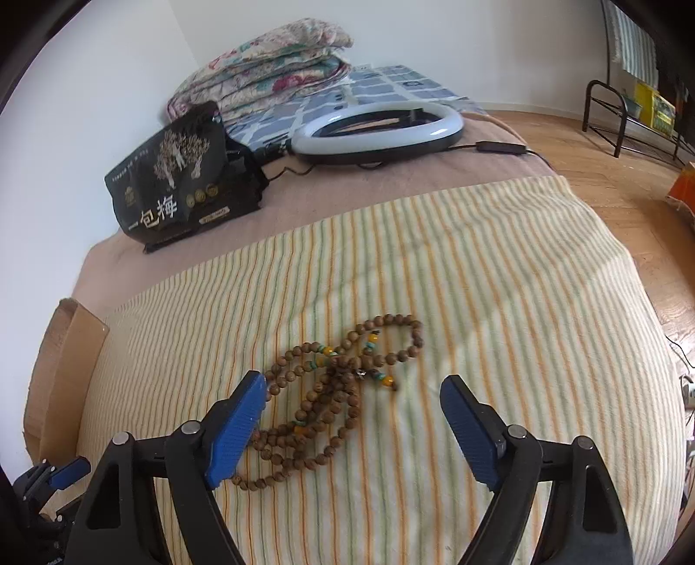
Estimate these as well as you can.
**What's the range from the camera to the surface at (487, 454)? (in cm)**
Approximately 6.3 cm.

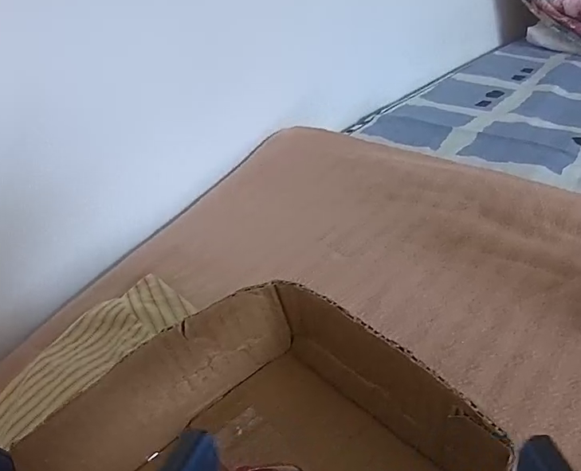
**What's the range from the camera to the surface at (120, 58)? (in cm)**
Approximately 40.7 cm.

